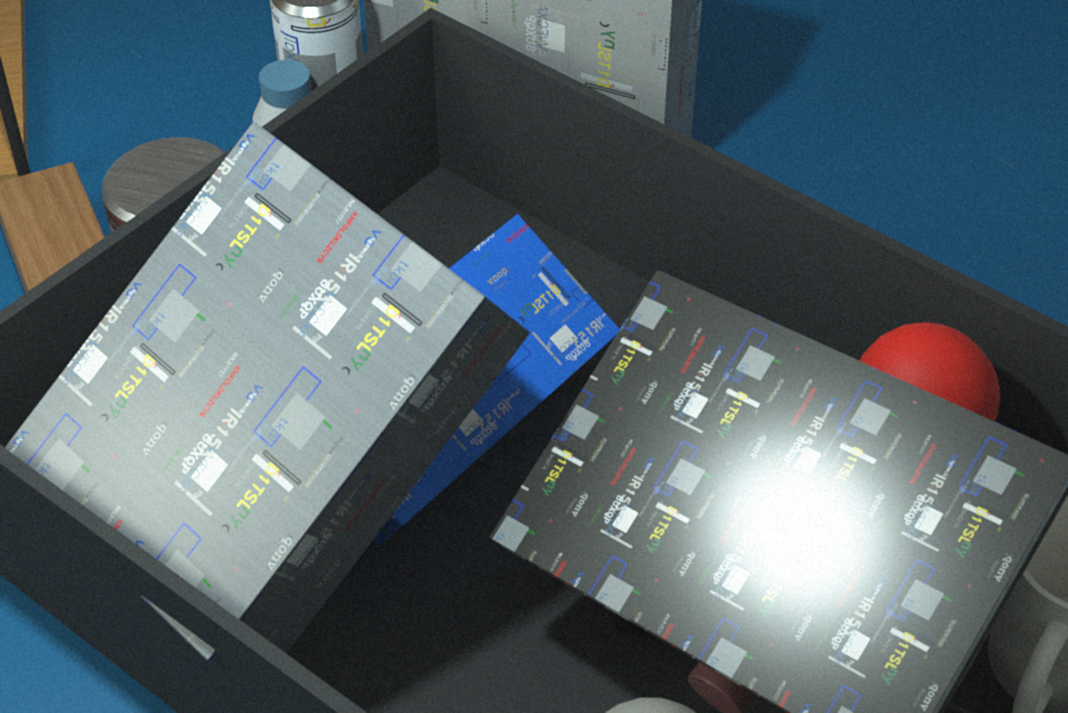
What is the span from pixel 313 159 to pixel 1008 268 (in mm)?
429

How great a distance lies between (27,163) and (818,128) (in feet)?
1.69

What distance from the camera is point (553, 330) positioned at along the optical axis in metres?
1.02

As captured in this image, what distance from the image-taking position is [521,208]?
118.0cm

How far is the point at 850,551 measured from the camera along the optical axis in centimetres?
83.0

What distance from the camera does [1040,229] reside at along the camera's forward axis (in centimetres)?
117.4

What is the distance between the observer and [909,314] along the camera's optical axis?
3.303 feet

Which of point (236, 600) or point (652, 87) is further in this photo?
point (652, 87)

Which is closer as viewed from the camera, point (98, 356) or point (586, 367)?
point (98, 356)

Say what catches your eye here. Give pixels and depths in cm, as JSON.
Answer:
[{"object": "box", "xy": [268, 389], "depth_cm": 87.1}]

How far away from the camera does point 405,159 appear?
1.18 metres

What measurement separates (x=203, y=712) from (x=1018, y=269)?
0.57 meters

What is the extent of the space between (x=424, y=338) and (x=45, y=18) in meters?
0.61

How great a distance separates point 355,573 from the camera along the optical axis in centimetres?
98.7

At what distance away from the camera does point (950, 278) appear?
972 mm

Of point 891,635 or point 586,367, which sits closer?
point 891,635

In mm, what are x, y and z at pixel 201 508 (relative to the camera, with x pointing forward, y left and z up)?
(866, 154, -71)

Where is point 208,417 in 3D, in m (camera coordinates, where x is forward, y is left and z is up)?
(0.878, 0.153, -0.028)
